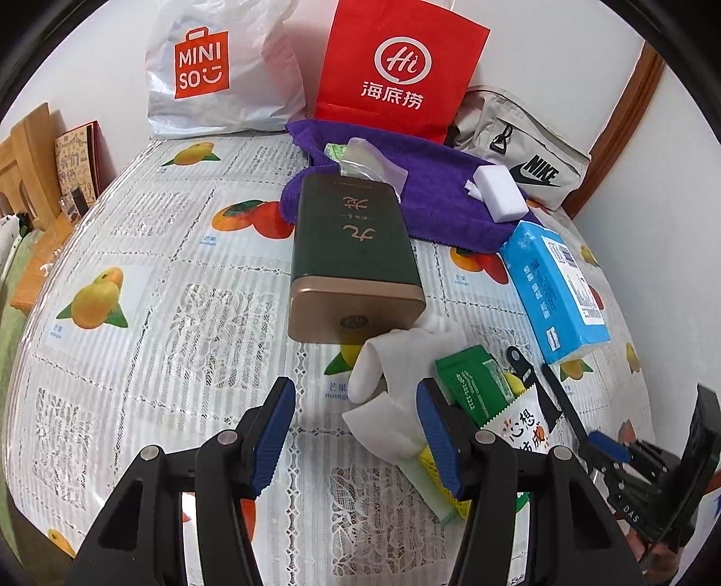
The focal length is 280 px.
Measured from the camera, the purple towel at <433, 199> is 32.4 cm away.
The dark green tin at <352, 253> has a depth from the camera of 16.1 cm.
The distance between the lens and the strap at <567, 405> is 21.0 cm.
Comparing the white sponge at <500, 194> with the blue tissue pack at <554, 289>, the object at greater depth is the white sponge.
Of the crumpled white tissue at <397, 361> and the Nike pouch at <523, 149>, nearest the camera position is the crumpled white tissue.
